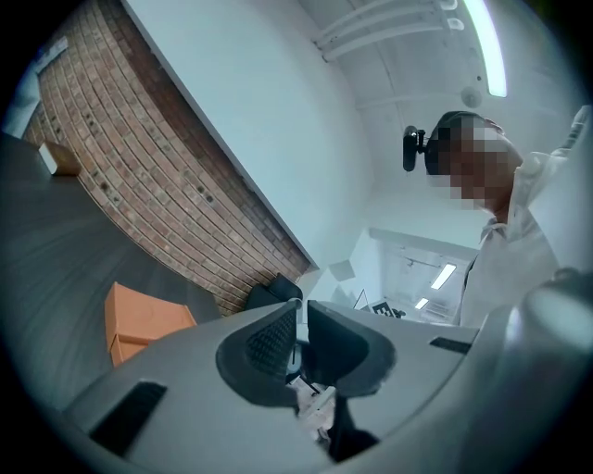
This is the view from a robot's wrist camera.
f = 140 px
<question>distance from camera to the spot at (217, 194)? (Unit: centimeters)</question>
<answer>Its depth is about 70.3 centimeters.</answer>
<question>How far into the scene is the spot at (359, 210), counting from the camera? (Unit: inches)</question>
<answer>Maybe 65.3 inches.</answer>
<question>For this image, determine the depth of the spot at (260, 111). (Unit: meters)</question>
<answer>0.619 meters, roughly.</answer>
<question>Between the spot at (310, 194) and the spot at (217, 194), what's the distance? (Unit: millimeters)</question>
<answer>Looks like 642 millimeters.</answer>
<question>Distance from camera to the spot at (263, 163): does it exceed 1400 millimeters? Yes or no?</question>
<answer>no</answer>
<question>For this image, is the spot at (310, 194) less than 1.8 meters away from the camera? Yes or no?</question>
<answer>yes</answer>
